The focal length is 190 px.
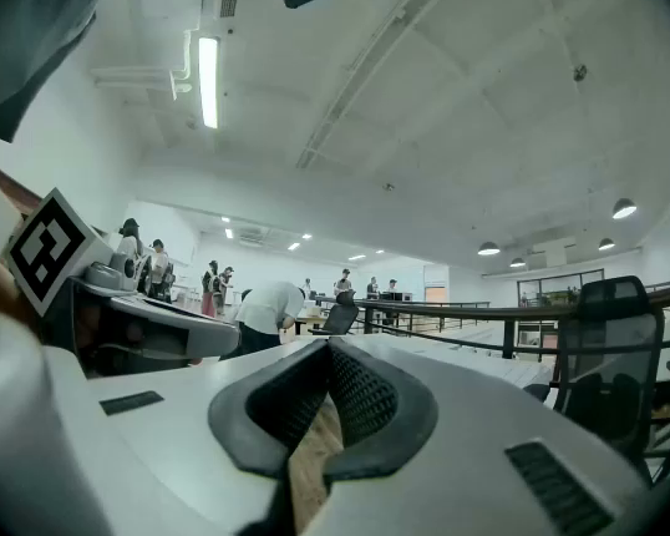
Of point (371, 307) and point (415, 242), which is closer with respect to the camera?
point (371, 307)

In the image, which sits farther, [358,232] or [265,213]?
[358,232]

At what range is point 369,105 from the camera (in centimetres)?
203.2

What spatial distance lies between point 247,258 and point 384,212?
4.187 m

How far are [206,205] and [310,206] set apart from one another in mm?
1960

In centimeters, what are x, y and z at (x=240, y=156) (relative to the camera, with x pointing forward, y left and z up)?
(285.4, 173.4, 200.7)

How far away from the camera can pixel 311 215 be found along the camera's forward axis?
139.38 inches

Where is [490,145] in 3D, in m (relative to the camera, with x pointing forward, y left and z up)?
(2.280, -2.703, 2.020)

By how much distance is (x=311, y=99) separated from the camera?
1867 mm

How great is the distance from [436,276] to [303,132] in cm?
498.6

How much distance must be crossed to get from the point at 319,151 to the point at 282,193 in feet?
3.466

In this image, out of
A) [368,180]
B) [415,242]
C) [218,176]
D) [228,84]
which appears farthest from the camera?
[415,242]

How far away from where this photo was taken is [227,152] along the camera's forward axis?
8.991 ft

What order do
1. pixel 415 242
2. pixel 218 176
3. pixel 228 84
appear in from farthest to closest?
1. pixel 415 242
2. pixel 218 176
3. pixel 228 84

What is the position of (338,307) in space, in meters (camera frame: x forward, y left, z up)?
(2.285, -0.038, -0.479)

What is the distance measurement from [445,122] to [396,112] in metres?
0.804

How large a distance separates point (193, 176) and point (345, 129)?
9.390ft

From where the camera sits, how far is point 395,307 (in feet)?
5.714

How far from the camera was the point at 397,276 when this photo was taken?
542.9 cm

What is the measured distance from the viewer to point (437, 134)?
235.4 cm

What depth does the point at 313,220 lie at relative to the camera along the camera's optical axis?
354.8 centimetres

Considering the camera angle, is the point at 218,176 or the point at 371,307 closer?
the point at 371,307

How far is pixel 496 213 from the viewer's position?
3987mm
